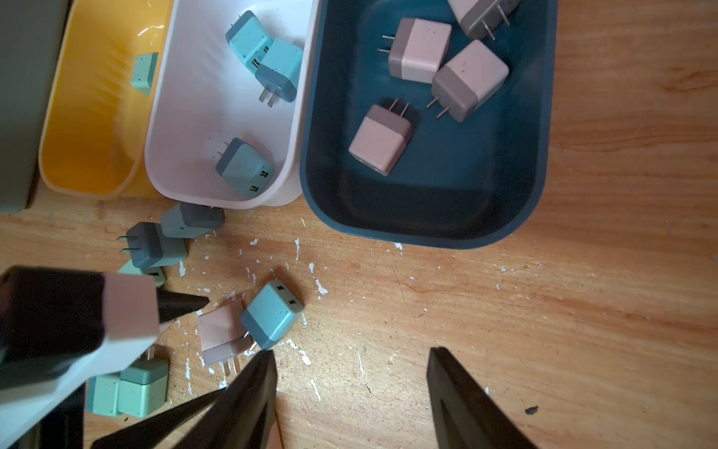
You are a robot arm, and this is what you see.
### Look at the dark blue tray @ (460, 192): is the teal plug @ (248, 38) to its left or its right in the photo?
left

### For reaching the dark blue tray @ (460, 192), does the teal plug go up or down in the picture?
down

